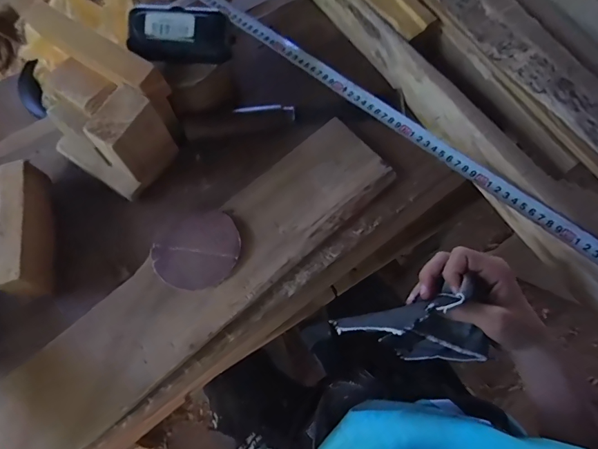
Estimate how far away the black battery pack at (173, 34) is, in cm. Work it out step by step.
Edges: (128, 31), (230, 38)
True size ≈ 10.7 cm
Size in the image = sqrt((230 - 128)^2 + (38 - 31)^2) = 102 px
Focal length ≈ 400 px
Depth = focal length * true size / size in the image = 400 * 10.7 / 102 = 42.0 cm
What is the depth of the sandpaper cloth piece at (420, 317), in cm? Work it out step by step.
Edges: (333, 329), (475, 283)
True size ≈ 12.2 cm
Size in the image = sqrt((475 - 333)^2 + (329 - 283)^2) = 149 px
Depth = focal length * true size / size in the image = 400 * 12.2 / 149 = 32.8 cm
